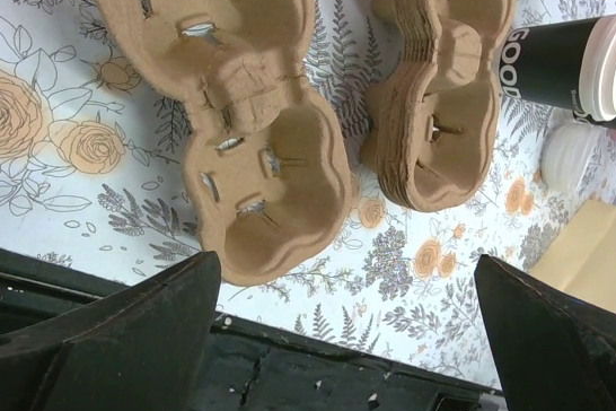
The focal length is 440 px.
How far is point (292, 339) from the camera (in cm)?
35.2
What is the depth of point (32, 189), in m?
0.207
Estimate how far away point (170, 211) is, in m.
0.255
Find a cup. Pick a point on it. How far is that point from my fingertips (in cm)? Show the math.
Where the fingertips would meet: at (348, 266), depth ≈ 14.9 cm
Cup: at (582, 67), depth ≈ 36.0 cm
Forward = object depth - fingertip depth = 36.0 - 14.9 = 21.1 cm
Right of the fingertips ≈ 19.1 cm
Down from the fingertips ≈ -13.8 cm
Distance = sqrt(forward^2 + right^2 + down^2) = sqrt(21.1^2 + 19.1^2 + (-13.8)^2) = 31.6 cm
